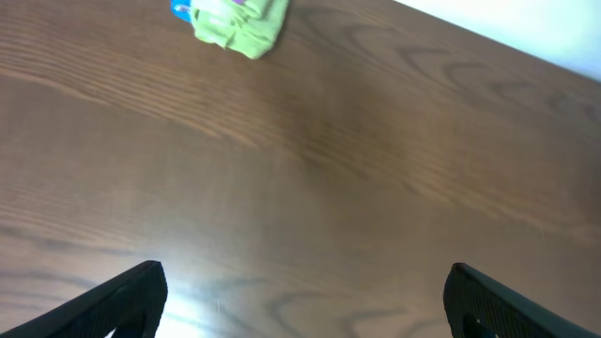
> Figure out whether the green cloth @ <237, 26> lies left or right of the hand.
left
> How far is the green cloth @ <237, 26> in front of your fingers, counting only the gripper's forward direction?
40.4 centimeters
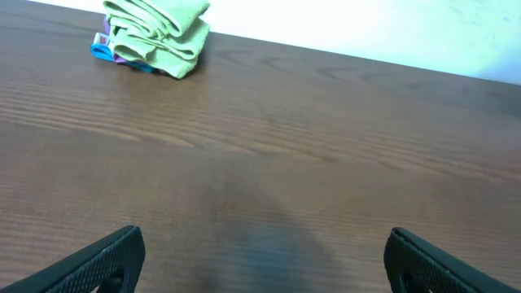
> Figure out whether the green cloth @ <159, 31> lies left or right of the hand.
left
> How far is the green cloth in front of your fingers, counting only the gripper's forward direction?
32.4 centimeters
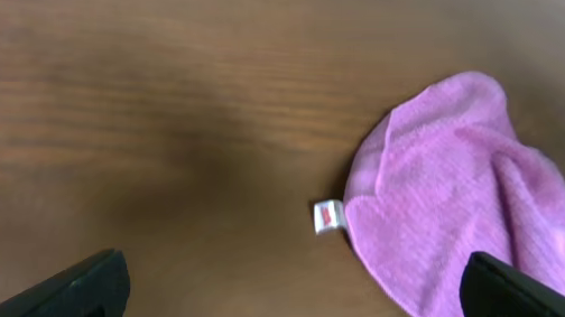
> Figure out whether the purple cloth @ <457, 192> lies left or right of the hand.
right
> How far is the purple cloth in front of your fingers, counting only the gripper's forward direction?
22.4 centimeters
